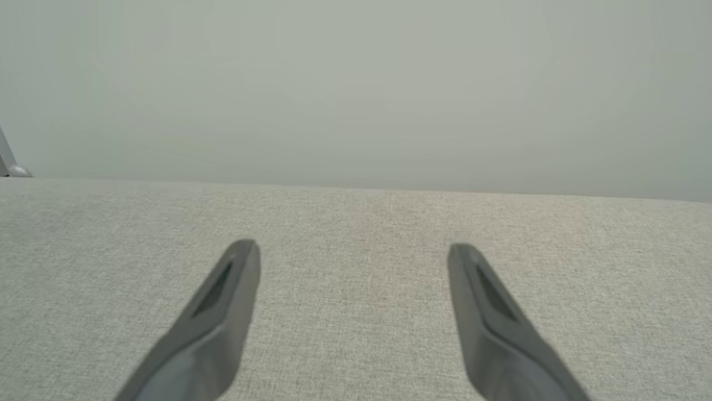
Measured in 3D, the distance from the spot at (645, 270) to the spot at (359, 49) is 416 millimetres.
The estimated depth of the spot at (682, 316) from the camera is 316 millimetres.
In camera coordinates, the spot at (645, 270) has a depth of 360 millimetres.
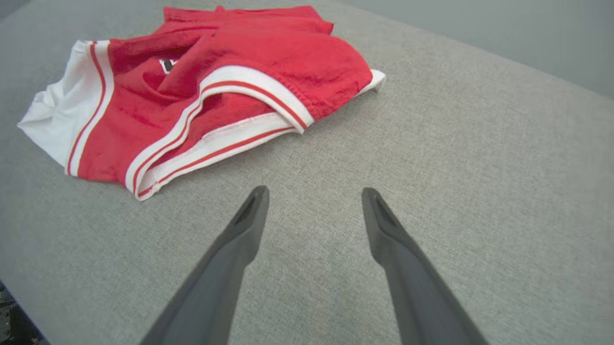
Measured in 3D, the distance from the spot at (423, 86) to the spot at (404, 173) is 108 millimetres.
The estimated depth of the spot at (215, 329) from the camera is 59 millimetres.
In camera coordinates, the spot at (348, 302) has a depth of 162 millimetres.
